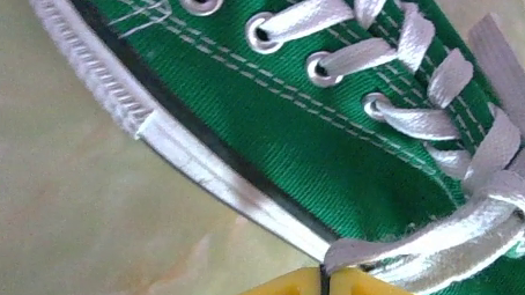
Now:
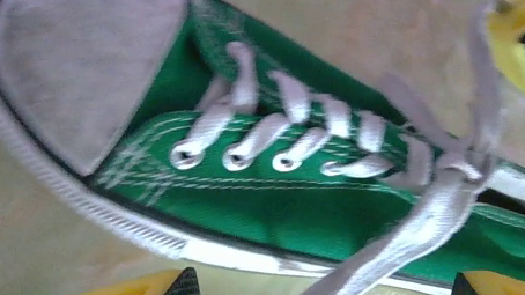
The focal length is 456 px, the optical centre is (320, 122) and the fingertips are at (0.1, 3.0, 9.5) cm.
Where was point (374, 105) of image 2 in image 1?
[460, 46]
